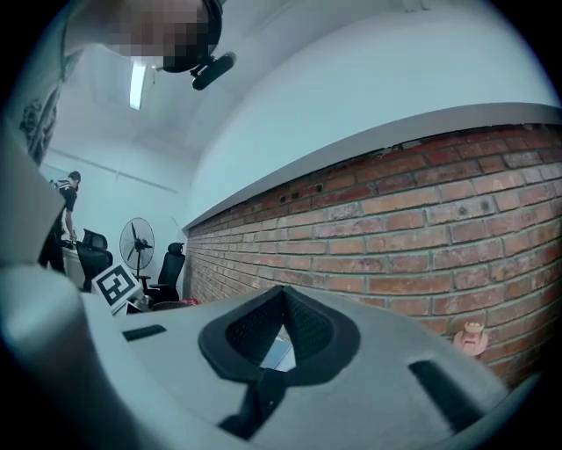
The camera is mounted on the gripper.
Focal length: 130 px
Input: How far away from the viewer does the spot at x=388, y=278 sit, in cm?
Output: 28.9cm.
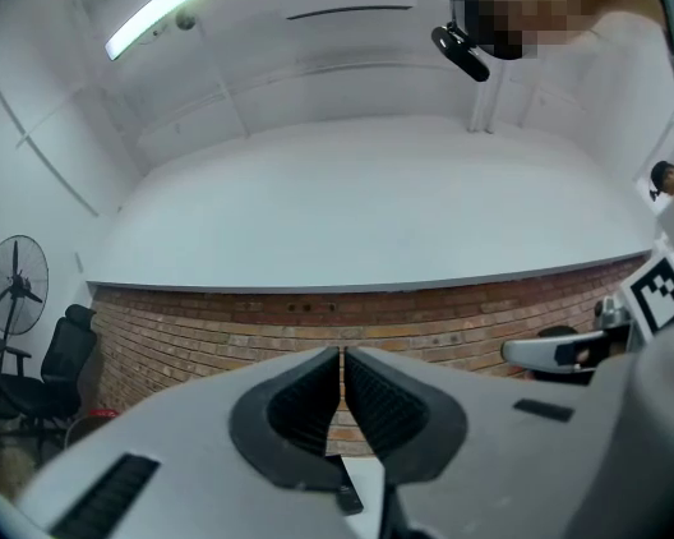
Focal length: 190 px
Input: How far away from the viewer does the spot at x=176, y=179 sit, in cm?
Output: 146.7cm.
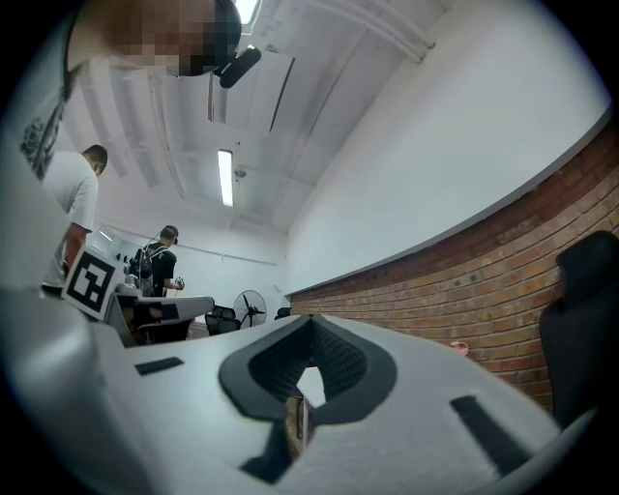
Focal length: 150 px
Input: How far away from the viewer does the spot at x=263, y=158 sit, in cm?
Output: 211.5cm.
